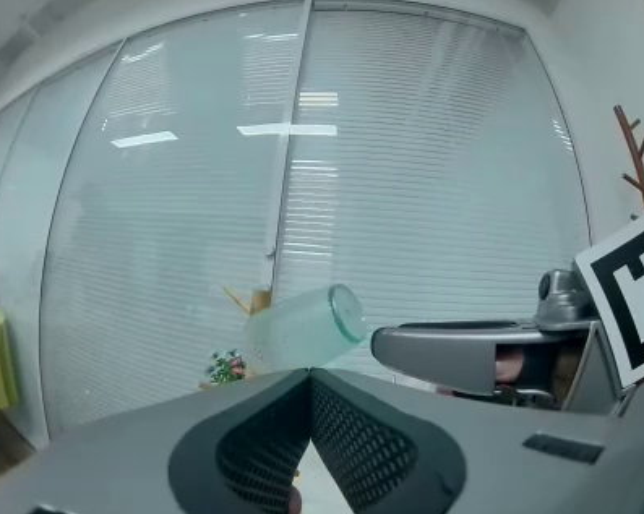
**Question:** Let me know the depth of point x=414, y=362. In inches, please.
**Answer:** 5.2 inches

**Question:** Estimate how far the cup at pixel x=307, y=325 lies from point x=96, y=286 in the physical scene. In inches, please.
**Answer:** 38.1 inches

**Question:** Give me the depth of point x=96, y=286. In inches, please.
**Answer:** 27.9 inches

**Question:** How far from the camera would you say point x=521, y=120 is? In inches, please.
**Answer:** 27.1 inches

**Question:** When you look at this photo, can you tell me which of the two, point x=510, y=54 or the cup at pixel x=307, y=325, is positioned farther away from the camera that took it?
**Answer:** point x=510, y=54

